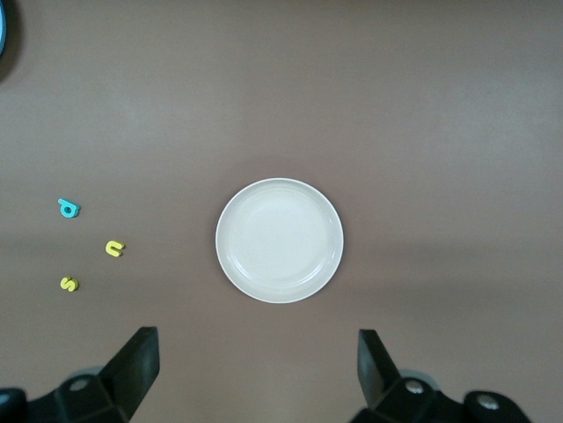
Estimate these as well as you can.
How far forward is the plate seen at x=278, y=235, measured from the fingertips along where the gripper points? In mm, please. About 382mm.
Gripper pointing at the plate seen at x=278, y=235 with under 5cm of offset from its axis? Yes.
